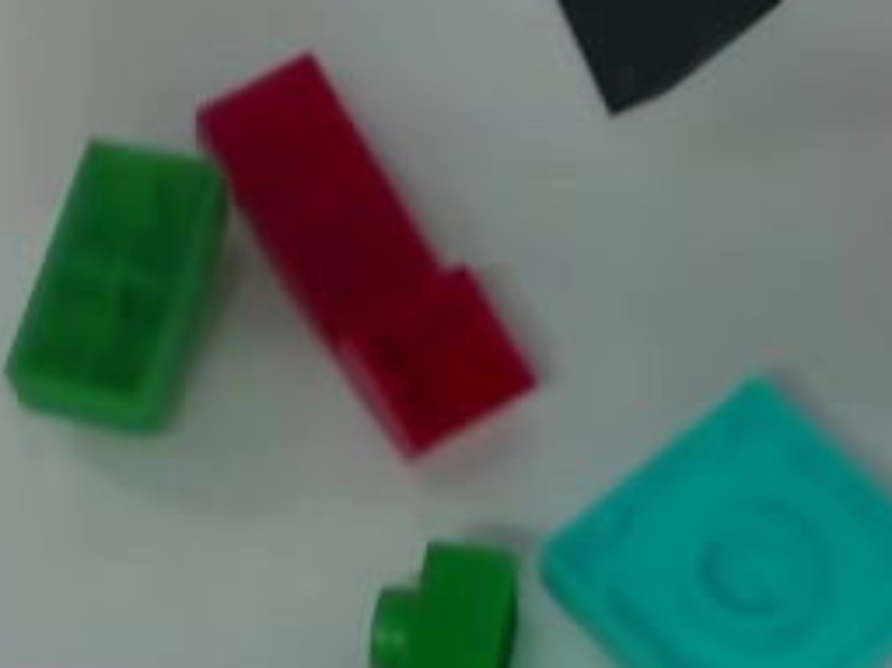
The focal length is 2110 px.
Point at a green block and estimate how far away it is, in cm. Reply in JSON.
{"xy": [103, 344], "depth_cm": 23.4}
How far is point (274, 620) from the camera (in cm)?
23.2
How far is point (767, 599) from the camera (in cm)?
22.2
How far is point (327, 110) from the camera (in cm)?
24.7
